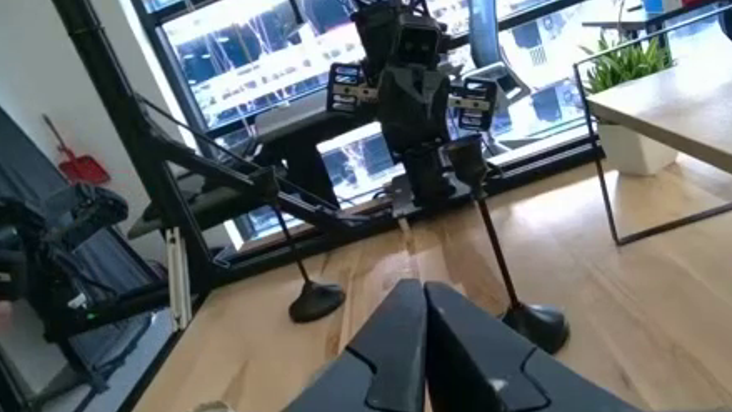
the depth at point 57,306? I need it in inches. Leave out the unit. 33.2
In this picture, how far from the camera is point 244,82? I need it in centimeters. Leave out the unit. 372.9
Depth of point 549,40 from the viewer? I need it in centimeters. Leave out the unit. 374.7
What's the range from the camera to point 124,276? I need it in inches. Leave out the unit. 132.7
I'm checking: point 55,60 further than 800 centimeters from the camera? No
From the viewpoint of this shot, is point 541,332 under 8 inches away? No
